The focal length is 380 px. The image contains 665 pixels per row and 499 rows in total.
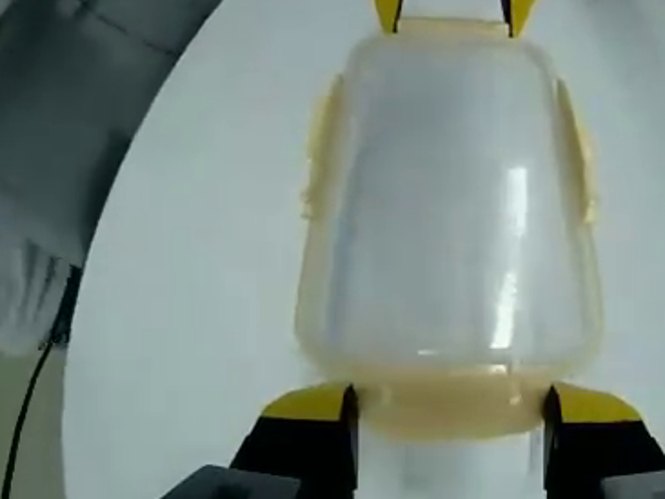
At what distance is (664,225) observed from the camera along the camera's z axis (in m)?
0.280

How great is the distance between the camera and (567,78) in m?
0.343

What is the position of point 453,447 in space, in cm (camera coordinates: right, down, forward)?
(7.8, 14.6, 24.5)

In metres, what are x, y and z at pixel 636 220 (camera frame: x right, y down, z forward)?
(0.288, -0.024, 0.285)

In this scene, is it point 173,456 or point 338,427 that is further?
point 173,456

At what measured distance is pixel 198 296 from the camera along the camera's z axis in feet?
0.958

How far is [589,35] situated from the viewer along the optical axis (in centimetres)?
37.0

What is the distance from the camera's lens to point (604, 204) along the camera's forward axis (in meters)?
0.293

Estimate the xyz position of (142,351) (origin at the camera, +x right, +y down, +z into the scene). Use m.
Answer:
(-0.160, 0.082, 0.281)

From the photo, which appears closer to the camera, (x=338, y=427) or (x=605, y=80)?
(x=338, y=427)

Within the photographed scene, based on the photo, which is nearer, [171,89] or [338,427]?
[338,427]

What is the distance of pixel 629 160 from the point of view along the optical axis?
1.004ft

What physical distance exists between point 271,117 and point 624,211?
34.9 cm

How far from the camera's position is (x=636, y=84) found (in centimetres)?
34.1

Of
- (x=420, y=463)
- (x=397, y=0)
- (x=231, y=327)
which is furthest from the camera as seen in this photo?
(x=231, y=327)

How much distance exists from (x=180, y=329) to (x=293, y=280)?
0.101 metres

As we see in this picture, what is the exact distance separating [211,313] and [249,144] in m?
0.148

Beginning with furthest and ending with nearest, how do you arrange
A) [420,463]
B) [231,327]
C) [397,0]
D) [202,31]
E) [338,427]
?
[202,31], [231,327], [420,463], [397,0], [338,427]

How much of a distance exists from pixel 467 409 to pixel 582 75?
1.386 ft

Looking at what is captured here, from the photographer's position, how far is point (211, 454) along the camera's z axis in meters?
0.254

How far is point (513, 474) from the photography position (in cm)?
23.2

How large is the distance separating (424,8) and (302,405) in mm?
446

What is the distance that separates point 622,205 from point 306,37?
1.229 feet
